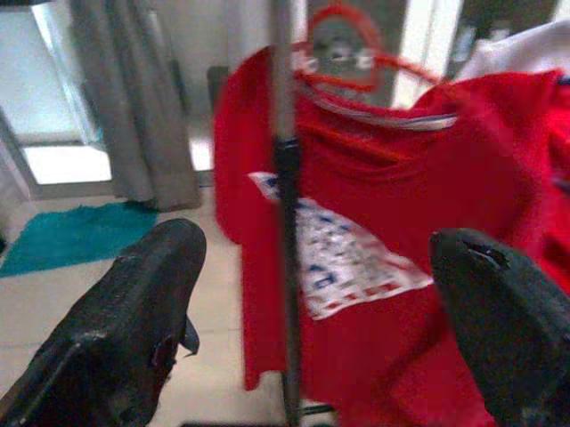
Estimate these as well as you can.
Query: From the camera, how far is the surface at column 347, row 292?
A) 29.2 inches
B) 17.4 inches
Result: B) 17.4 inches
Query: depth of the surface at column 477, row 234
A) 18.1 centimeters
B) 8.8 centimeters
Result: B) 8.8 centimeters
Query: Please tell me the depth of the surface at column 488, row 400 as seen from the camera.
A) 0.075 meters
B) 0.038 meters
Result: A) 0.075 meters
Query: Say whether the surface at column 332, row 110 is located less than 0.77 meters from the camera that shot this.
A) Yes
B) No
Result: A) Yes
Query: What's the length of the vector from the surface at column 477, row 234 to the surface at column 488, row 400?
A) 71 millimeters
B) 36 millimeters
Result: B) 36 millimeters
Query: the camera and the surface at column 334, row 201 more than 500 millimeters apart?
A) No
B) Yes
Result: A) No
